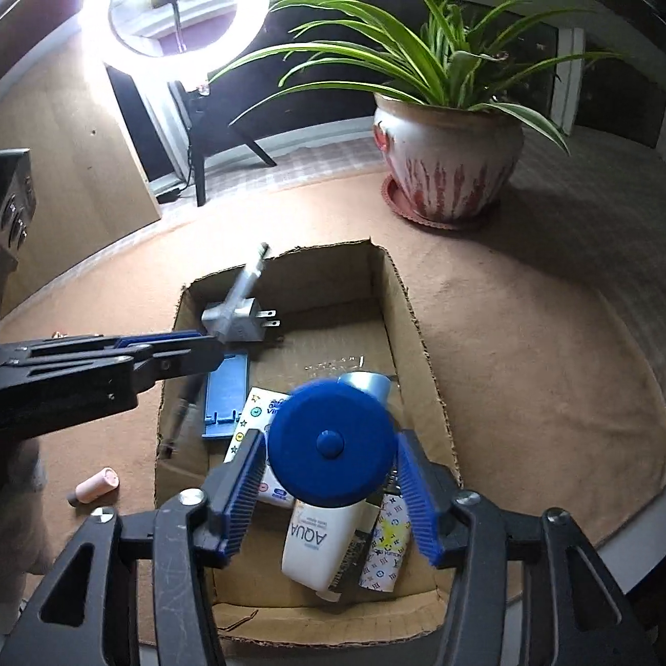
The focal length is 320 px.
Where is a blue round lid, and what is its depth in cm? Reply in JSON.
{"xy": [331, 438], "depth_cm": 10.7}
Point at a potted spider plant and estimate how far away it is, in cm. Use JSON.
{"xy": [448, 135], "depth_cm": 21.0}
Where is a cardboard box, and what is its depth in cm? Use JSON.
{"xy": [340, 302], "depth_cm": 27.4}
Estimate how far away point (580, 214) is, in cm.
31.0
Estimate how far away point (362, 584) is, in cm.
15.7
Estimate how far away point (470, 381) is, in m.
0.228
